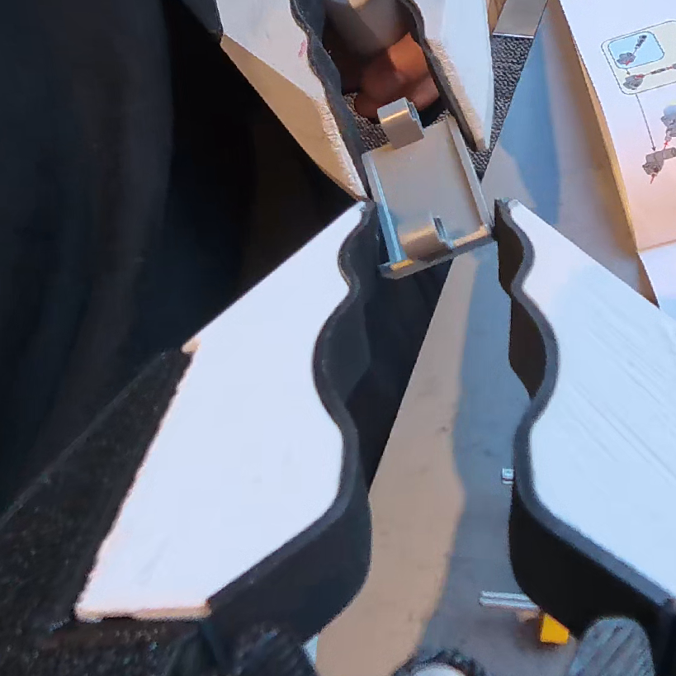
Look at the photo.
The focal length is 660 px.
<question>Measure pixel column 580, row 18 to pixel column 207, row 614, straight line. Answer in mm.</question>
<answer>about 254 mm</answer>
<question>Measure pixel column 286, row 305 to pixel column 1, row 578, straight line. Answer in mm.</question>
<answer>about 49 mm</answer>
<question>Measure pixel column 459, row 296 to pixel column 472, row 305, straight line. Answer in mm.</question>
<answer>about 6 mm</answer>
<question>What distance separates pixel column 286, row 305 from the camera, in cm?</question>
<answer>about 10.5 cm</answer>
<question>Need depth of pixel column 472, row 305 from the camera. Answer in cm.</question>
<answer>about 24.4 cm</answer>
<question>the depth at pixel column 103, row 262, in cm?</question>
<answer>about 23.3 cm</answer>
